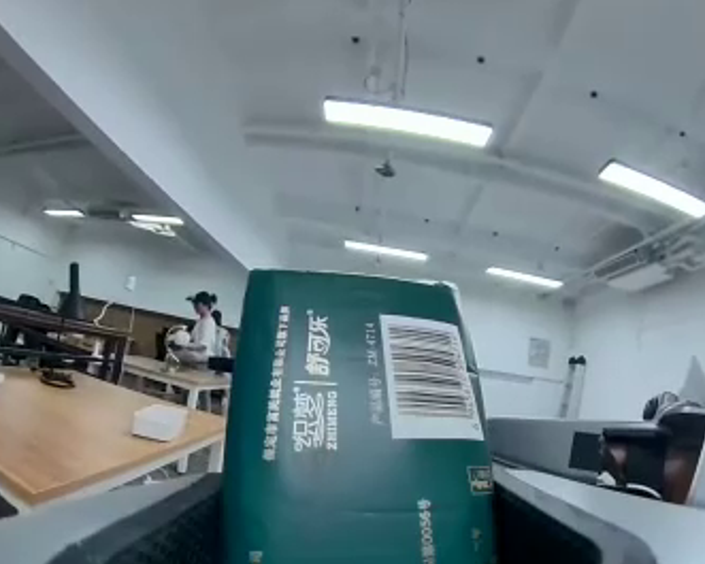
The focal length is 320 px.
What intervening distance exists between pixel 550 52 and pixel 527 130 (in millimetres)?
891

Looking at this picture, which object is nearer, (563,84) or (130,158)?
(130,158)

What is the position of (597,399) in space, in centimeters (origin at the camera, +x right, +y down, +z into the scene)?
(424.5, 192.5, 453.3)

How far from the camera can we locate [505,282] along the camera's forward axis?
578.8cm

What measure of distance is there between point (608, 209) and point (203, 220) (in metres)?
4.52

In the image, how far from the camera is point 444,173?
3.79 meters

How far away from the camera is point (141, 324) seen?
18.950 feet

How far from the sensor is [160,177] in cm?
230.3

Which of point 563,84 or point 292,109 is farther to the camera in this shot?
point 292,109

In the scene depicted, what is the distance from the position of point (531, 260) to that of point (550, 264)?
37.8 cm

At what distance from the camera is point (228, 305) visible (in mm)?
5913

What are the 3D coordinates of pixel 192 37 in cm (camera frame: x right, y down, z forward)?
(-128.6, -203.7, 219.7)

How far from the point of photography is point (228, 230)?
3.65 metres

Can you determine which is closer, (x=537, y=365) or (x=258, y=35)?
(x=258, y=35)

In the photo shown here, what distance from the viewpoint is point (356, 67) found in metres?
2.74

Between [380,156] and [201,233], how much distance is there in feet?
6.91

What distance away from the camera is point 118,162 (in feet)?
6.50

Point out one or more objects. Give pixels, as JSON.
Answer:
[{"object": "wooden table", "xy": [37, 426]}, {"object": "packet", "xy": [358, 520]}]
